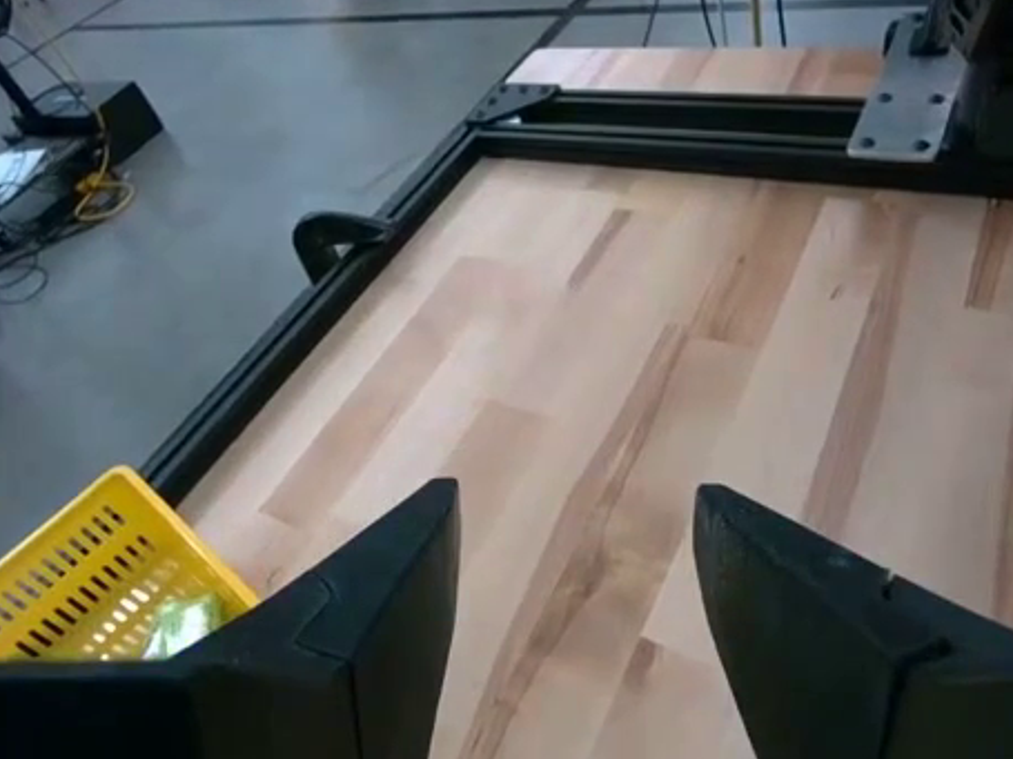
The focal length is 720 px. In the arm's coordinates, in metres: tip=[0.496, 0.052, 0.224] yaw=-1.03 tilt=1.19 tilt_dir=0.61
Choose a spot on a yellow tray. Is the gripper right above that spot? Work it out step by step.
Yellow tray: pixel (83, 579)
Going straight down, the gripper lands: below the image
Offset right in the image ≈ -0.278 m
Offset up in the image ≈ 0.145 m
Image right, in the arm's axes = (cos(yaw), sin(yaw)) = (cos(-1.03), sin(-1.03)) = (0.515, -0.857)
Image up, in the arm's axes = (-sin(yaw), cos(yaw)) = (0.857, 0.515)
Move = offset right × image right + offset up × image up = -0.278 × (0.515, -0.857) + 0.145 × (0.857, 0.515) = (-0.019, 0.313) m
Target = tip + move = (0.496, 0.052) + (-0.019, 0.313) = (0.477, 0.365) m
Distance to move = √((-0.019)² + 0.313²) = 0.314 m
Lined up (within 0.02 m)? 0.314 ≥ 0.02, so no
